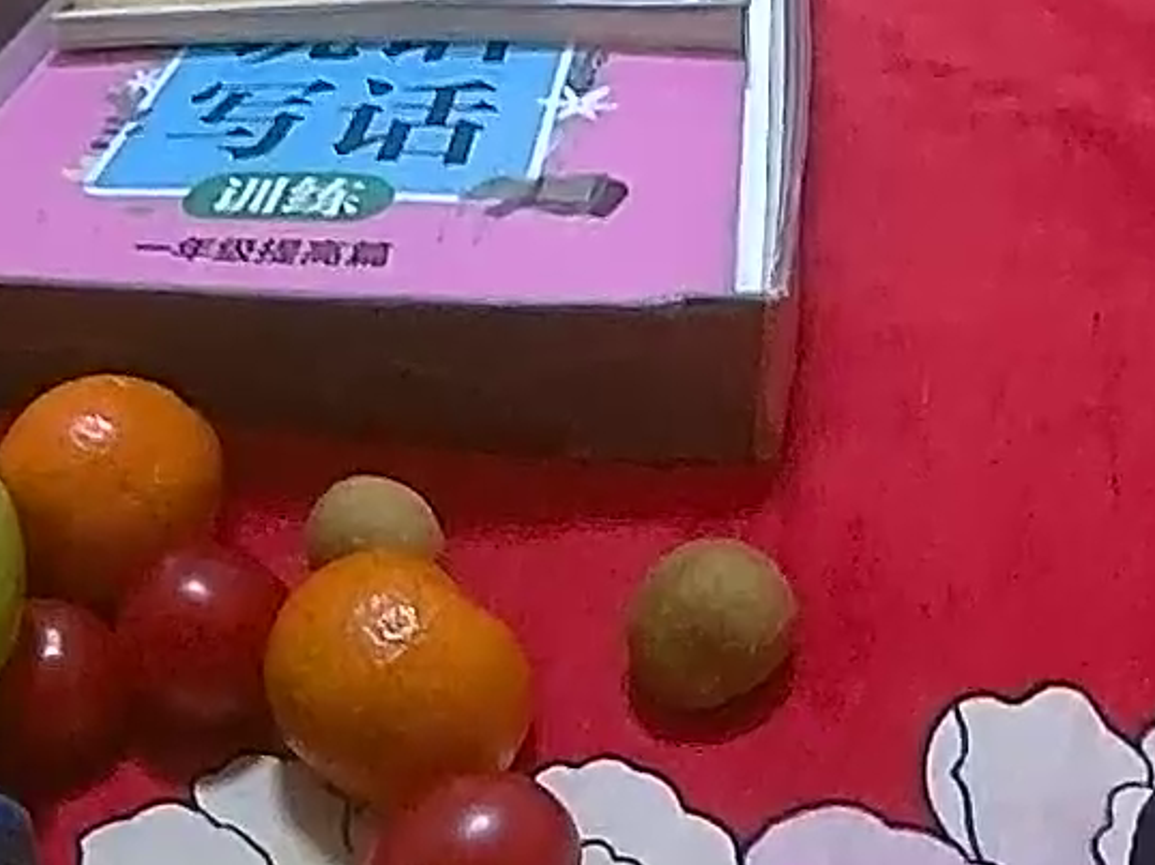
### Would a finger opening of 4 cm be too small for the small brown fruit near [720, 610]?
No.

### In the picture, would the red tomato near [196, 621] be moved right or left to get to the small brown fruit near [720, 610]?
Right.

